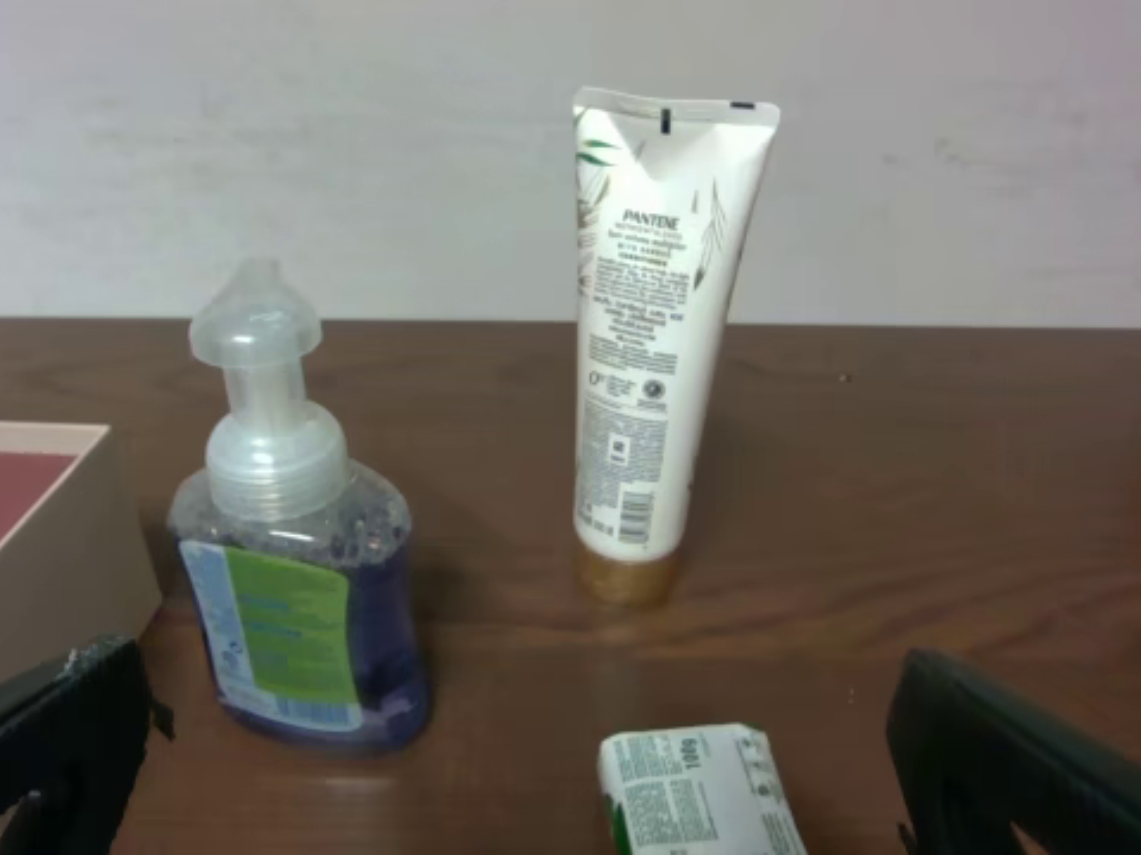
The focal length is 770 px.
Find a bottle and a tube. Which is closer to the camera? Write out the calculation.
Bottle: pixel (286, 521), depth: about 22.6 cm
Tube: pixel (671, 155), depth: about 26.0 cm
Compare the depths: 22.6 < 26.0
Closer: bottle
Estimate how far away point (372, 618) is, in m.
0.242
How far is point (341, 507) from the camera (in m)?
0.233
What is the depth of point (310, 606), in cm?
23.7
